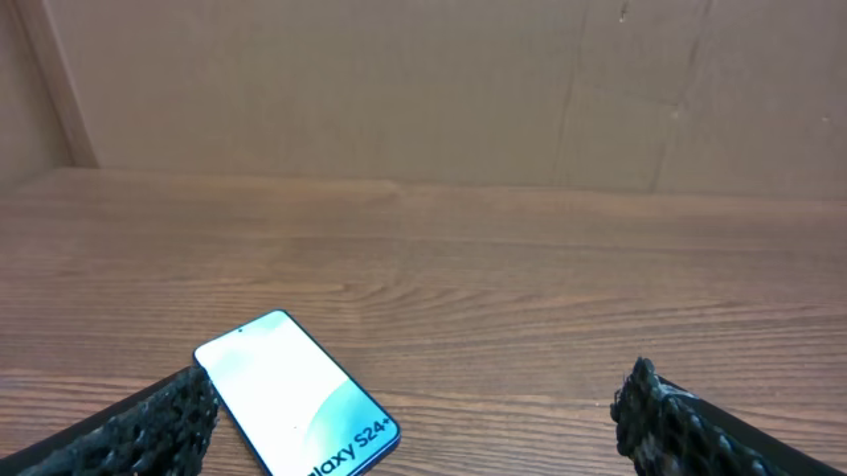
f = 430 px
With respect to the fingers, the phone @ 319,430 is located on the left.
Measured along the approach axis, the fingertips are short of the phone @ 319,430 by 11.2 cm.
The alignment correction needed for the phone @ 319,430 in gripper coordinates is 6.3 cm to the left and 14.7 cm down.
